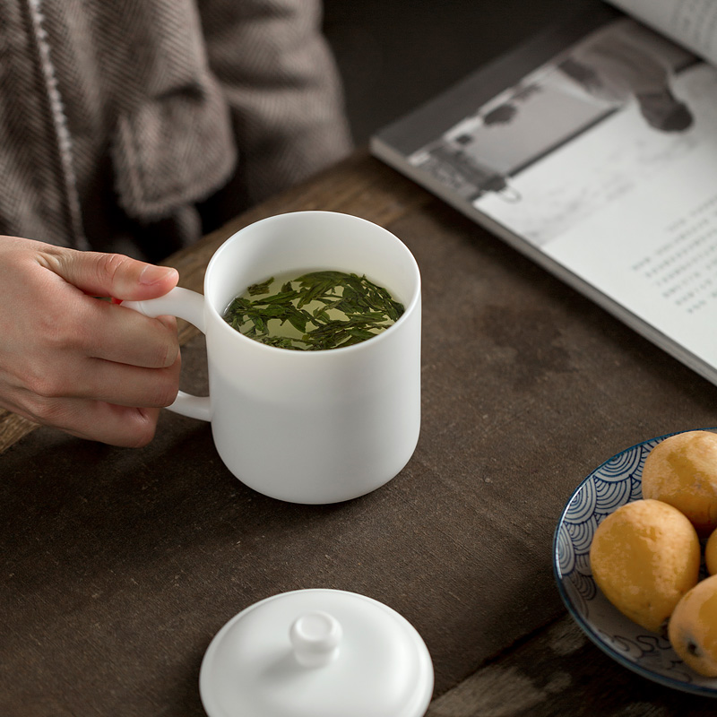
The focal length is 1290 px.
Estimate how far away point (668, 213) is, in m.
0.659
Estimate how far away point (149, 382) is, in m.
0.530
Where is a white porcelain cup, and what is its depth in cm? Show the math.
Pixel: (298, 389)
Edges: (287, 214), (327, 502)
Apparent size = √((327 - 287)² + (502 - 214)²) = 291 px
Real size ≈ 11.4 cm
Distance from the camera = focal length · real size / apparent size = 1290 · 11.4 / 291 = 50.5 cm
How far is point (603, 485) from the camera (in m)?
0.510
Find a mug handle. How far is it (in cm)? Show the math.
Pixel: (192, 315)
Edges: (170, 291), (199, 418)
Apparent size = √((199 - 170)² + (418 - 291)²) = 130 px
Real size ≈ 5.2 cm
Distance from the camera = focal length · real size / apparent size = 1290 · 5.2 / 130 = 51.6 cm
